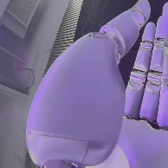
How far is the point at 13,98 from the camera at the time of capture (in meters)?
1.47

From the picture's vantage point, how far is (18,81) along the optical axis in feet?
5.01

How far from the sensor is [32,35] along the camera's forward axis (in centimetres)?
160.0

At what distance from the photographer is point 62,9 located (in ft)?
5.27

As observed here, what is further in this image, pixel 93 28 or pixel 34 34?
pixel 34 34

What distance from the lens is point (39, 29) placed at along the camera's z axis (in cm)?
162.8

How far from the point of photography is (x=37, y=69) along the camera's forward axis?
1470 mm

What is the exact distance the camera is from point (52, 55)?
138.4 centimetres

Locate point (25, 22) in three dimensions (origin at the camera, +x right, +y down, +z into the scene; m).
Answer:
(-0.875, -0.641, 1.542)

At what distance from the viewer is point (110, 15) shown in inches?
37.03

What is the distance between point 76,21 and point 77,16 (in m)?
0.05

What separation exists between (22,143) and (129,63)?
1.34 metres

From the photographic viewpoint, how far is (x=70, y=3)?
4.967 feet

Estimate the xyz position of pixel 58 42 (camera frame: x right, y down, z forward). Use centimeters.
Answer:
(-31.3, -37.7, 137.8)

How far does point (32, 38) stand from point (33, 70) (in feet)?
1.29

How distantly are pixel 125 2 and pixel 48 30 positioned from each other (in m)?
1.13

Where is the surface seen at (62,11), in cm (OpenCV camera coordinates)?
(-34.0, -81.1, 158.4)

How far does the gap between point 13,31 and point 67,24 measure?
2.644ft

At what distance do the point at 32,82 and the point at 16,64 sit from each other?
0.36 metres
